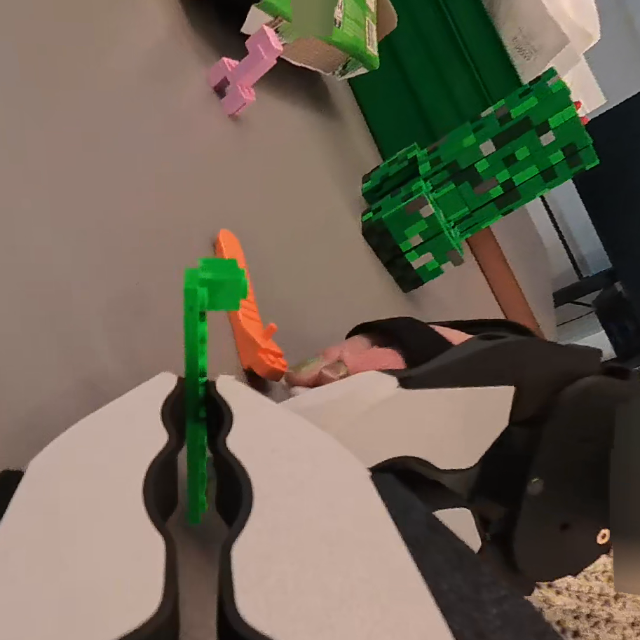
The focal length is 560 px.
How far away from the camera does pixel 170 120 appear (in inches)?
10.84

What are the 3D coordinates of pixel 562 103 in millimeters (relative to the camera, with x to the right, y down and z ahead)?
(147, -132, 444)

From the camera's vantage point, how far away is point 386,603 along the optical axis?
7.2cm

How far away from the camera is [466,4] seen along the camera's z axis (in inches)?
23.95

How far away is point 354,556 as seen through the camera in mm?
78

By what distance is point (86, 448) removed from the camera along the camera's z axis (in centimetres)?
9.1

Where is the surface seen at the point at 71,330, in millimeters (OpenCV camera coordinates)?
(-73, 3, 156)

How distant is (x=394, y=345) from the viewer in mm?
202

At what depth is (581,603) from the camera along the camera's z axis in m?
0.379

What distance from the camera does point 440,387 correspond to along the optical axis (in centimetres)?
17.5

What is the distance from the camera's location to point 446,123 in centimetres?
62.2

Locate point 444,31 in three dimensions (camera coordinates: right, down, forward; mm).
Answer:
(100, -255, 619)
